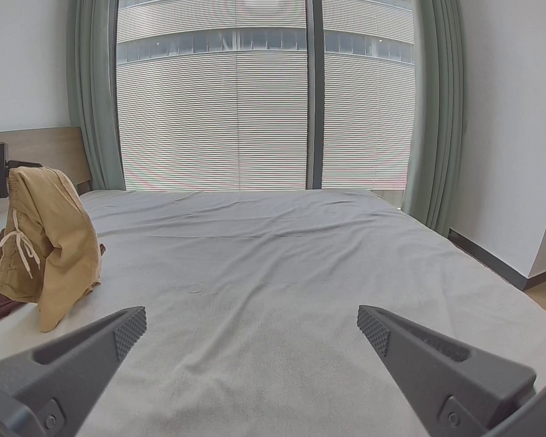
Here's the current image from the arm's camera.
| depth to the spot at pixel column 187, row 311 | 48.0 cm |
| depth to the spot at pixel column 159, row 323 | 43.9 cm |
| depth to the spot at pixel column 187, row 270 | 62.6 cm |
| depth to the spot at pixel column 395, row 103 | 138.4 cm |
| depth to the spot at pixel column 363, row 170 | 153.3 cm |
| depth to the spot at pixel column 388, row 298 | 52.0 cm |
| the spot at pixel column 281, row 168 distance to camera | 160.2 cm |
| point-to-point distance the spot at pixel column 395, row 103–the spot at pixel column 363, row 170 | 53.4 cm |
